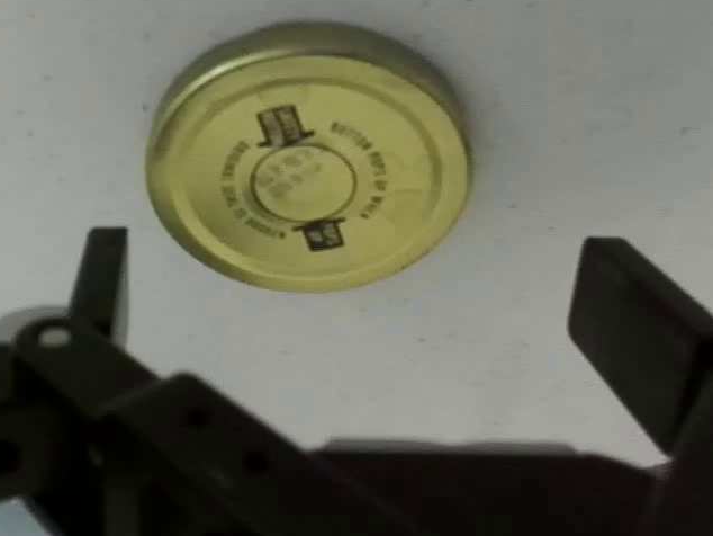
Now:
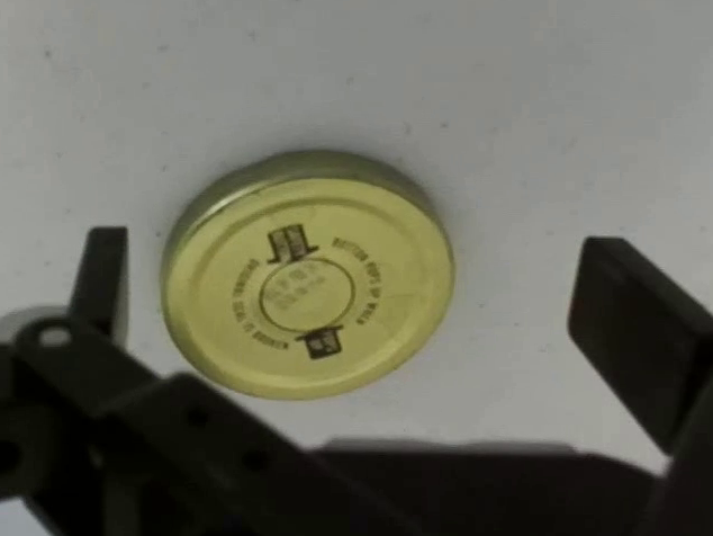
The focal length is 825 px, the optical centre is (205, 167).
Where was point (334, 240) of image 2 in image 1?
[332, 125]
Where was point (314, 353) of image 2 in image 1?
[313, 245]
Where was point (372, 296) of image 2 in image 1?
[377, 189]
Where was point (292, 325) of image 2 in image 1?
[289, 215]
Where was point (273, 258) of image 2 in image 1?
[264, 141]
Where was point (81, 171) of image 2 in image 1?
[59, 37]
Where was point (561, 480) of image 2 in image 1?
on the gripper
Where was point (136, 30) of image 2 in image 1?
out of view
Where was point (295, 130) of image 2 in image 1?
out of view
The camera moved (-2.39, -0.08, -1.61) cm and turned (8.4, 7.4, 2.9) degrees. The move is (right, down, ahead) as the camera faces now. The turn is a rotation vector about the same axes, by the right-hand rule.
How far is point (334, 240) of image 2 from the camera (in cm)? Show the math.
In image 1: (332, 125)
Lens distortion: small
Without the rotation = (332, 125) rotated by (-8.4, -7.4, -2.9) degrees = (225, 242)
Parallax in x = 225 − 334 = -109 px
Pixels from centre = 225 − 205 = 20 px
Depth = (focal length × move right − pixels from centre × move ahead) ÷ parallax = (825 × (-2.39) − 20 × (-1.61)) ÷ (-109) = (-1971.75 − (-32.2)) ÷ (-109) = -1939.55 ÷ (-109) = 17.8 cm
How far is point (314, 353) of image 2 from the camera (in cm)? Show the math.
In image 1: (313, 245)
Lens distortion: small
Without the rotation = (313, 245) rotated by (-8.4, -7.4, -2.9) degrees = (214, 365)
Parallax in x = 214 − 314 = -100 px
Pixels from centre = 214 − 205 = 9 px
Depth = (focal length × move right − pixels from centre × move ahead) ÷ parallax = (825 × (-2.39) − 9 × (-1.61)) ÷ (-100) = (-1971.75 − (-14.49)) ÷ (-100) = -1957.26 ÷ (-100) = 19.6 cm
